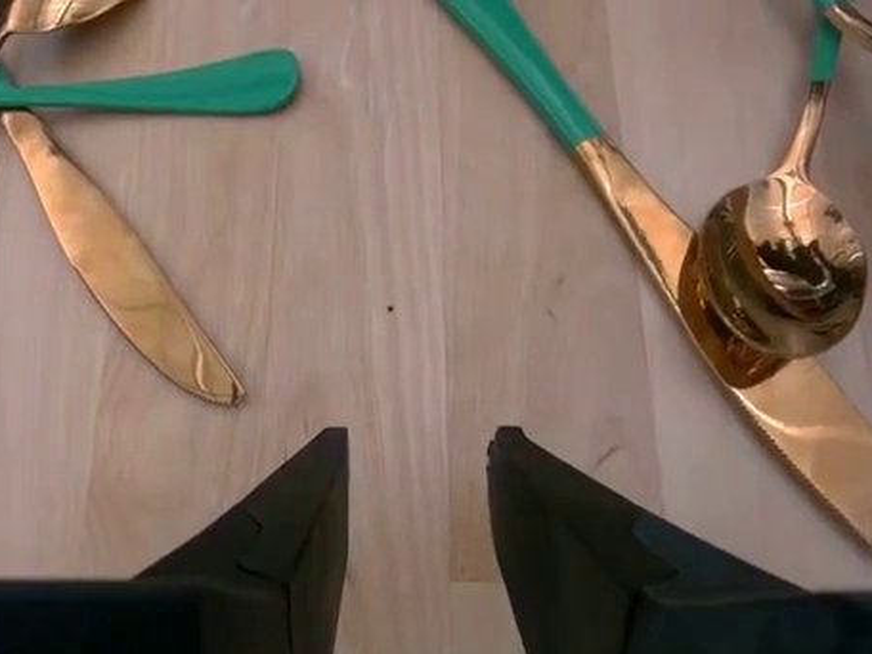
**Please report the distance between the fingertips and the teal handle at (505, 37).**
Around 13.0 centimeters to the teal handle at (505, 37).

**Please report the distance between the fingertips and the knife at (796, 404).**
Around 9.1 centimeters to the knife at (796, 404).

**Please report the distance between the fingertips and the spoon at (783, 257).**
Around 9.2 centimeters to the spoon at (783, 257).

